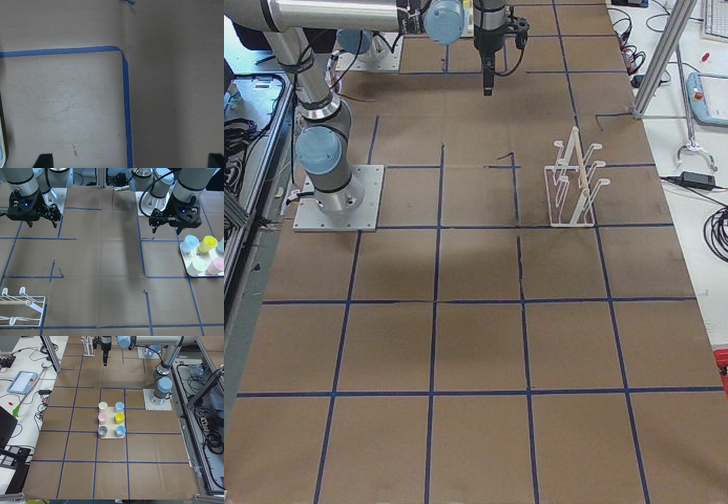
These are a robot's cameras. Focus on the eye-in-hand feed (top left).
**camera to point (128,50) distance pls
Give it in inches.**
17.7 inches.

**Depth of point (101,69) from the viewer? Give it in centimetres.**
45.6 centimetres.

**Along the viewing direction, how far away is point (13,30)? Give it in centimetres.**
44.6 centimetres.

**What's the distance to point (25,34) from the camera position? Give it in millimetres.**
447 millimetres.

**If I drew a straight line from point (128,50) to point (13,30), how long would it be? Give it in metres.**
0.209 metres.

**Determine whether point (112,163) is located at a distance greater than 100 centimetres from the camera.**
No.

